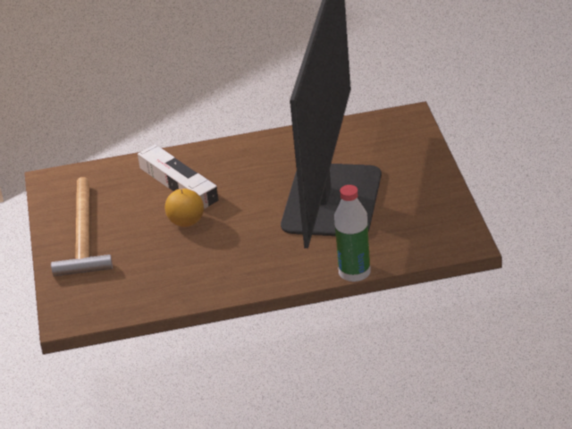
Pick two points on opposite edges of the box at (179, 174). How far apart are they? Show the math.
Actual size ≈ 5.7 cm
Endpoints: (170, 189), (186, 165)
Size in the image = √((186 − 170)² + (189 − 165)²) = 29 px
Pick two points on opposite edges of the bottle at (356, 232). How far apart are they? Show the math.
Actual size ≈ 5.5 cm
Endpoints: (336, 234), (367, 232)
Size in the image = √((367 − 336)² + (234 − 232)²) = 31 px
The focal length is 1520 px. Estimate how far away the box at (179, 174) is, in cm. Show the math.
Distance = focal length × actual size / size in the image = 1520 × 5.7 / 29 = 298.8 cm
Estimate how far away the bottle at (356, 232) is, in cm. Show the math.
Distance = focal length × actual size / size in the image = 1520 × 5.5 / 31 = 269.7 cm
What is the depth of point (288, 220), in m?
2.882
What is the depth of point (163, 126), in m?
4.325
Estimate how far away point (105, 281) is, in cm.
280.0
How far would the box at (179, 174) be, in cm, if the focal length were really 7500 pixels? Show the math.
Distance = focal length × actual size / size in the image = 7500 × 5.7 / 29 = 1474.1 cm
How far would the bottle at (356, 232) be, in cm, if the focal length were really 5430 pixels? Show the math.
Distance = focal length × actual size / size in the image = 5430 × 5.5 / 31 = 963.4 cm
